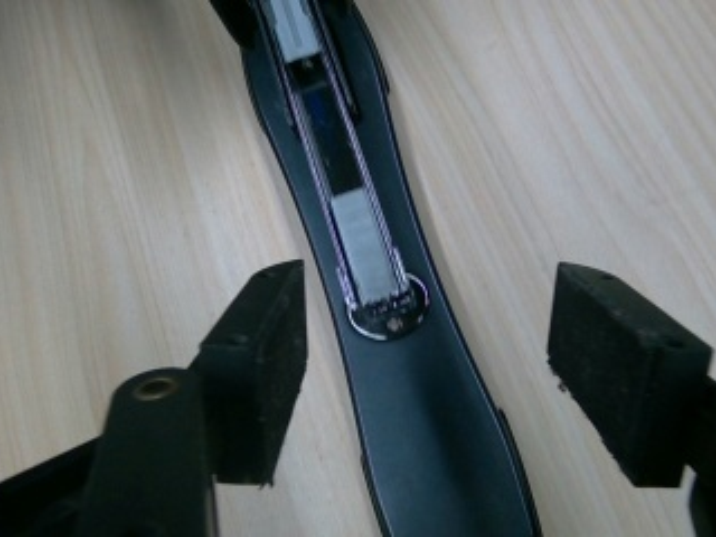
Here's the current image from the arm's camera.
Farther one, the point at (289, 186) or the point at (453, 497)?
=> the point at (289, 186)
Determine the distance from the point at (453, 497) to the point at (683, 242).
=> Estimated: 12.1 centimetres.
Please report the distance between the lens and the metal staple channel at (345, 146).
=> That's 15.2 centimetres.
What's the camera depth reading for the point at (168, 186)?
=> It's 20.5 centimetres away.
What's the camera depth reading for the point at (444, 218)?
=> It's roughly 18.4 centimetres from the lens.
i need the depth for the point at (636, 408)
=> It's roughly 6.9 centimetres from the lens.
